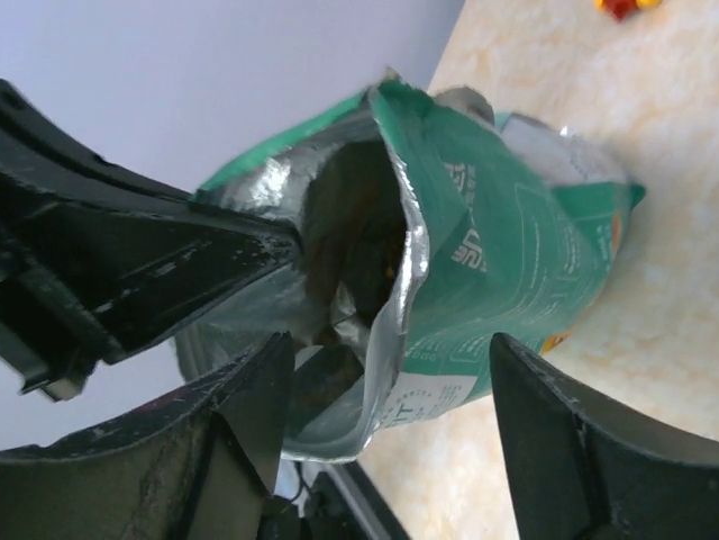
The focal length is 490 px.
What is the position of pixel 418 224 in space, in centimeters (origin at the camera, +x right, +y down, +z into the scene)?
(1.6, -1.2, 13.2)

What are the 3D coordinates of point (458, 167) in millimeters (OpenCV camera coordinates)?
(33, -34, 158)

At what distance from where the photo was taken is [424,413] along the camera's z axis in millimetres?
265

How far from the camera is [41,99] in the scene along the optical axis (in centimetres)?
58.6

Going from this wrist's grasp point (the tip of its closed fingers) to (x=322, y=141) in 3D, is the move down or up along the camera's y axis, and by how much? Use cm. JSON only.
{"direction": "up", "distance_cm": 6.6}

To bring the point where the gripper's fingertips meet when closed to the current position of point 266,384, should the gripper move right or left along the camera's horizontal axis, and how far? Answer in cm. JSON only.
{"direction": "left", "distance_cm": 3.1}

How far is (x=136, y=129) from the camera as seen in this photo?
637 millimetres

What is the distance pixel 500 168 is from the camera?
18.4cm

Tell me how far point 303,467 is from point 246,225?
616 mm

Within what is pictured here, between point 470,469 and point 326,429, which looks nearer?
point 326,429

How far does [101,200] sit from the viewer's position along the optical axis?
17.2 centimetres

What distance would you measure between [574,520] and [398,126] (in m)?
0.102

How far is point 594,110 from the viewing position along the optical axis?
1.533 ft

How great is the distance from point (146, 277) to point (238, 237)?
3.7 centimetres

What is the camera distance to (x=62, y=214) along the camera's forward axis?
0.170 meters

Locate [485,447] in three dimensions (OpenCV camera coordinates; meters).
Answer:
(0.126, 0.176, 0.472)

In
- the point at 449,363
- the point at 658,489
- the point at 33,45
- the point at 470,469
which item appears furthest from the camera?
the point at 33,45

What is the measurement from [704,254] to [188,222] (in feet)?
1.205

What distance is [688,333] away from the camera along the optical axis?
346 mm

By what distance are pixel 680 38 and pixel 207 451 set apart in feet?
1.681

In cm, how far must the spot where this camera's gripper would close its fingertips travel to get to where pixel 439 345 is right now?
9.7

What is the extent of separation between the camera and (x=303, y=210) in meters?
0.202

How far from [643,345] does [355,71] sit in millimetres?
560

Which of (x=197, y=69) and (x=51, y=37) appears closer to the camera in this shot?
(x=51, y=37)

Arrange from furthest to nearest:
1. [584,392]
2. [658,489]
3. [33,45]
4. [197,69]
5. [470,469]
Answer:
[197,69] > [33,45] > [470,469] > [584,392] > [658,489]

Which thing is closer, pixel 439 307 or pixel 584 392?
pixel 584 392

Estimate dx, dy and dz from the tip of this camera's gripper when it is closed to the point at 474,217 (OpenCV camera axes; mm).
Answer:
(30, -39, 13)
